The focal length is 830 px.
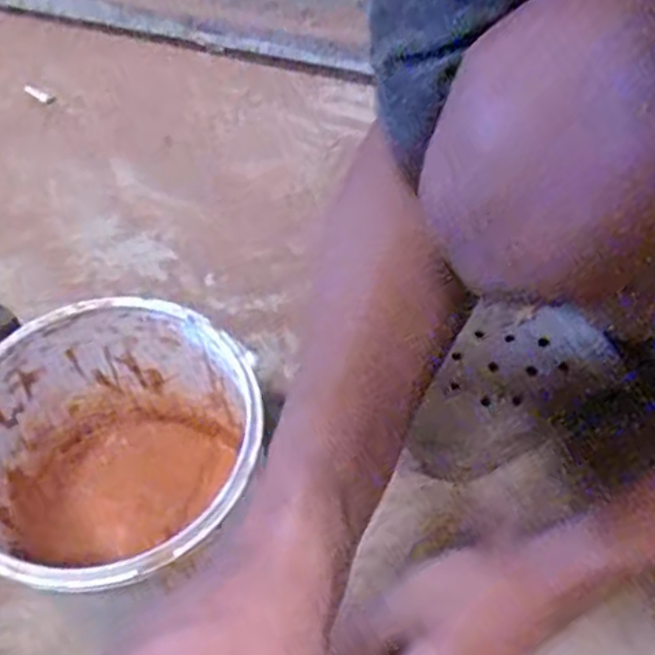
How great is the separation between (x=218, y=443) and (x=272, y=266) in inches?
7.85

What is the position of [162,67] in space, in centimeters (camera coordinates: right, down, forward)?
(-18.1, -28.4, 90.6)

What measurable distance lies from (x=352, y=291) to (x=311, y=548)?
1.594 feet

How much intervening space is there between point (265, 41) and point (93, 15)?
0.680ft

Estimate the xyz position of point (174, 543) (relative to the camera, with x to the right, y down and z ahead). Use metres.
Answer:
(-0.078, 0.110, 0.421)

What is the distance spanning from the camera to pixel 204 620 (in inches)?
9.85

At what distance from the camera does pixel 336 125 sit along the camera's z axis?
85.6 cm

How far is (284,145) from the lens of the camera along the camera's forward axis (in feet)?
2.79

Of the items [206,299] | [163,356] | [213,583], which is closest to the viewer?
[213,583]

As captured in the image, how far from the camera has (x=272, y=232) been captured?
0.79 meters

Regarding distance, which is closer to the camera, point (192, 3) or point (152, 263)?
point (152, 263)

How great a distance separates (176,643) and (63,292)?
22.02 inches

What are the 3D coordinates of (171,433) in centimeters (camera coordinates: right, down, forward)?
(-11.8, 8.1, 62.6)

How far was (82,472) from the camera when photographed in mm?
593

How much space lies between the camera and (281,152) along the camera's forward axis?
846 mm

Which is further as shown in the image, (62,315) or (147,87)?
(147,87)

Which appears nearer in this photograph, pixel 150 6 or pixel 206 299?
pixel 206 299

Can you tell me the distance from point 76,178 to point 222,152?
15.5 cm

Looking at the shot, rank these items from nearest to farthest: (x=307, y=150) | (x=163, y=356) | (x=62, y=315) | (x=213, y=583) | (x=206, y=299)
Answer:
1. (x=213, y=583)
2. (x=62, y=315)
3. (x=163, y=356)
4. (x=206, y=299)
5. (x=307, y=150)

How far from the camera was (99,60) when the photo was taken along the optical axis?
3.013 ft

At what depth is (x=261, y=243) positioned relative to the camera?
78.0 cm

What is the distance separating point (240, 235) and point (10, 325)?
323 millimetres

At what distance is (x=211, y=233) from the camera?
2.594 feet
